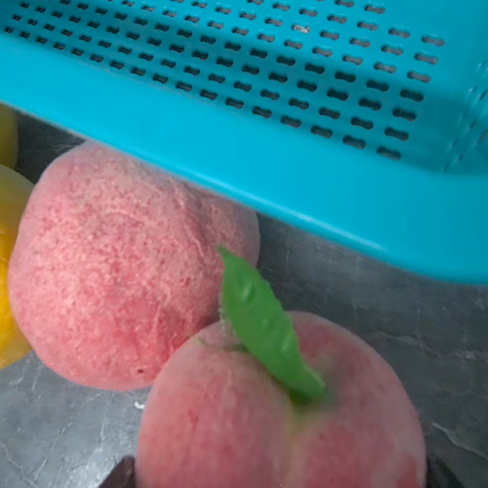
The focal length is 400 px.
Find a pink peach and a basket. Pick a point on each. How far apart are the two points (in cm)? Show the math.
Pink peach: pixel (273, 482), depth ≈ 7.5 cm
Basket: pixel (448, 54), depth ≈ 17.3 cm
Offset in the image plane ≈ 13.3 cm
Depth offset = 17.3 − 7.5 = 9.8 cm
Distance = √(offset in the image plane² + depth offset²) = √(13.3² + 9.8²) = 16.5 cm
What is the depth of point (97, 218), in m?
0.107
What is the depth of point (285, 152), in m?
0.061
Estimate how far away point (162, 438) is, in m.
0.080
